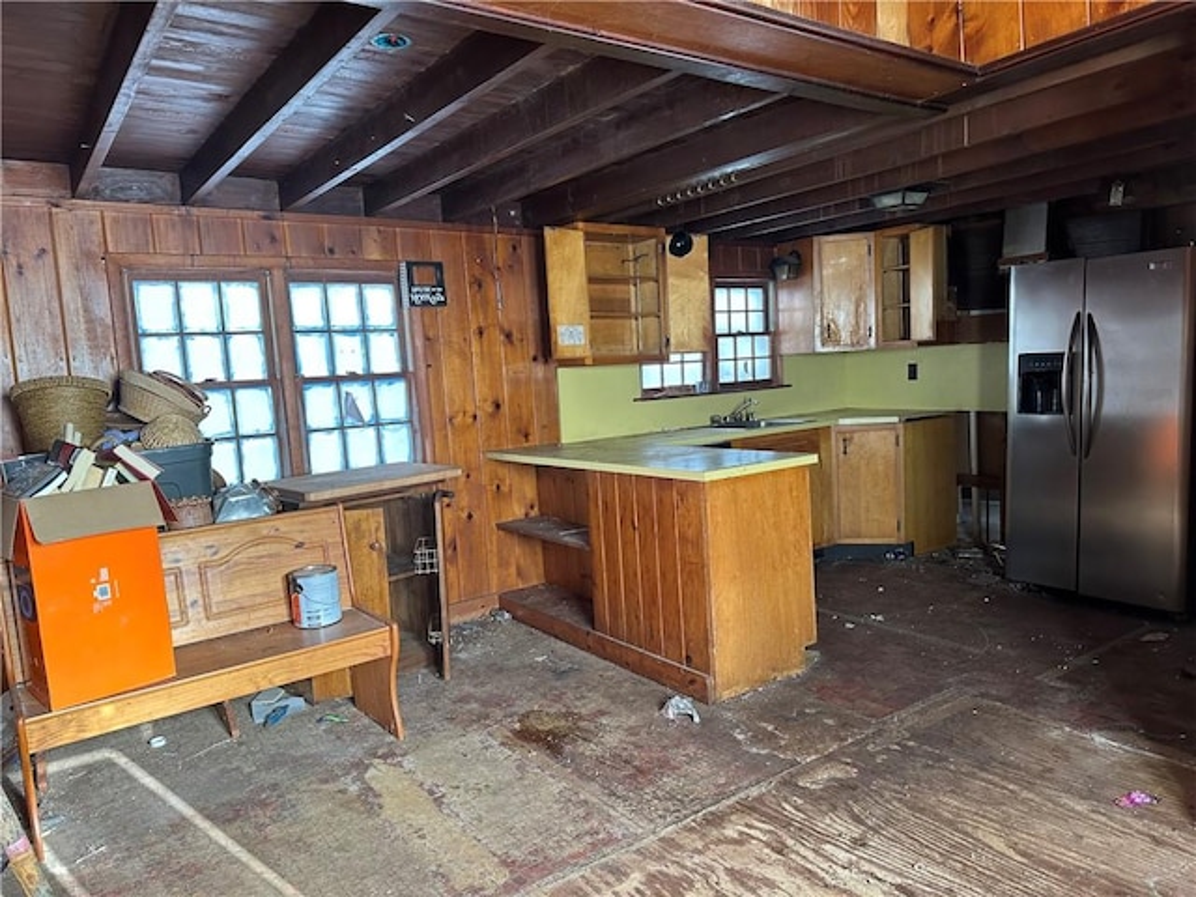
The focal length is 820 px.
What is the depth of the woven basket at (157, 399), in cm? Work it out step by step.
Opposite edges: (117, 398), (210, 407)
Actual size ≈ 35.7 cm
Size in the image = √((210 − 117)² + (407 − 398)²) = 93 px
Depth = focal length × actual size ÷ size in the image = 820 × 35.7 ÷ 93 = 314.8 cm
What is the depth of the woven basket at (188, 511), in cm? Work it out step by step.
Opposite edges: (170, 505), (212, 505)
Actual size ≈ 15.2 cm
Size in the image = 212 − 170 = 42 px
Depth = focal length × actual size ÷ size in the image = 820 × 15.2 ÷ 42 = 296.8 cm
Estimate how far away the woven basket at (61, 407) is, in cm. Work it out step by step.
Opposite edges: (8, 401), (110, 401)
Actual size ≈ 37.7 cm
Size in the image = 110 − 8 = 102 px
Depth = focal length × actual size ÷ size in the image = 820 × 37.7 ÷ 102 = 303.1 cm
